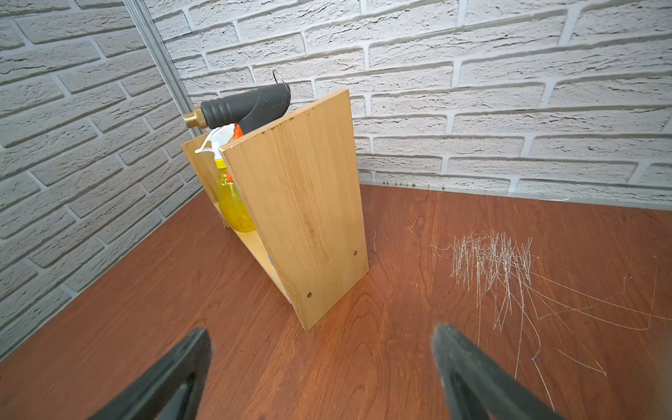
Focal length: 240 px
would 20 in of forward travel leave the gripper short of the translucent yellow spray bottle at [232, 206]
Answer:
No
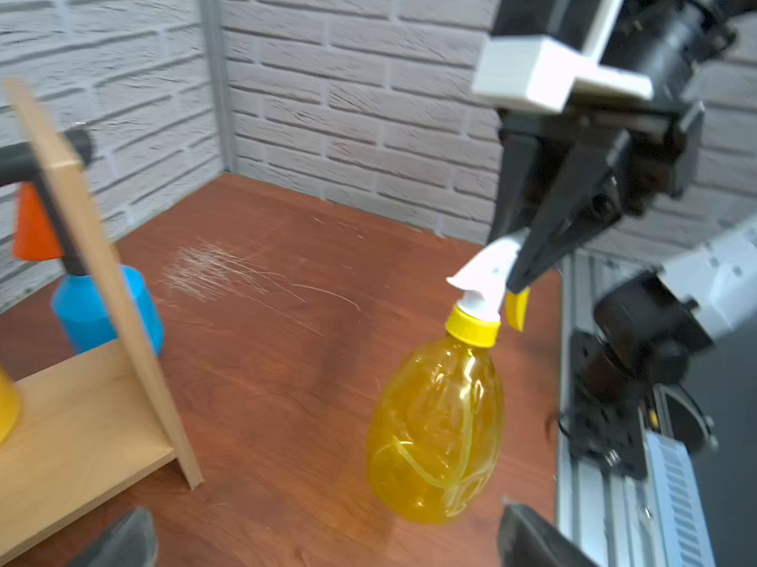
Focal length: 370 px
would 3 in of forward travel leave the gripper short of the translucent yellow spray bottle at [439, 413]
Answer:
Yes
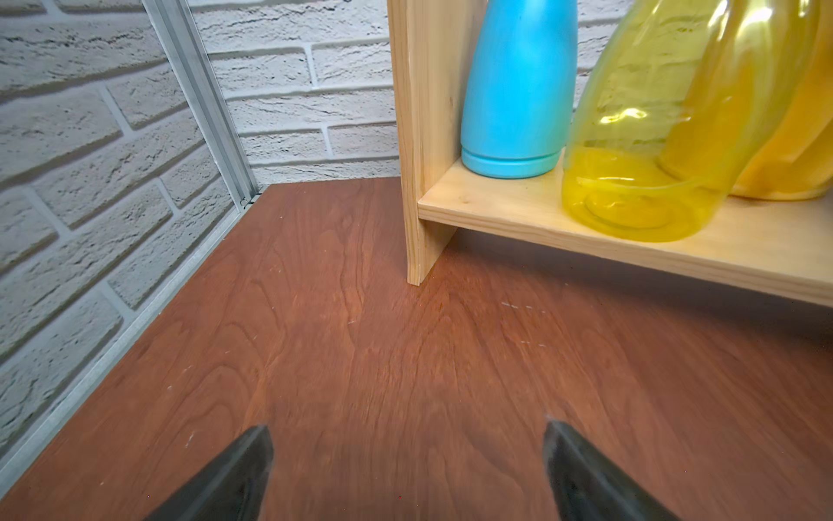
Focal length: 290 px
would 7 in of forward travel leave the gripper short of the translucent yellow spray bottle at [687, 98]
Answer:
No
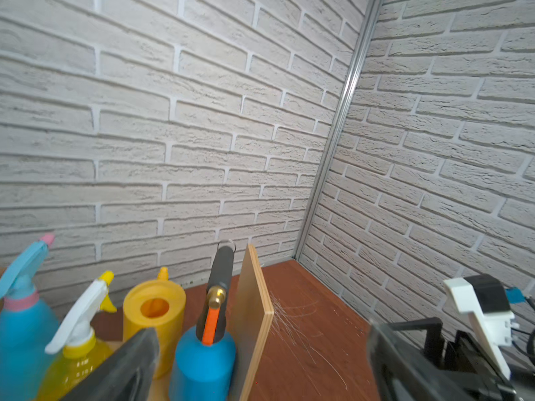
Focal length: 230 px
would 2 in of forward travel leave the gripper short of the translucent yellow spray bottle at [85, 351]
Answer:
Yes
